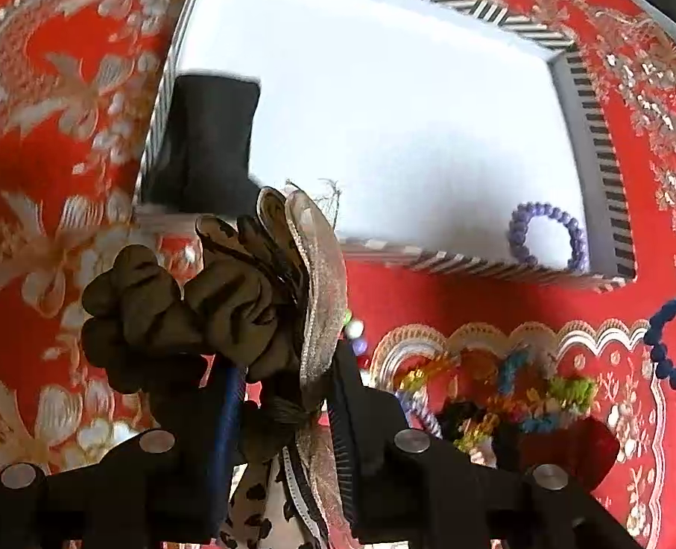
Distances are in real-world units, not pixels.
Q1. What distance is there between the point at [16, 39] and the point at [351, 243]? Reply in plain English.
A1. Just about 27.0 cm.

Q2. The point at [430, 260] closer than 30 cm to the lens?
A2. Yes.

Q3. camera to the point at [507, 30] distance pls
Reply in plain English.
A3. Around 34.3 cm.

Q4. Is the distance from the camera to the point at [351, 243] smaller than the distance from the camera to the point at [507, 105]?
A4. Yes.

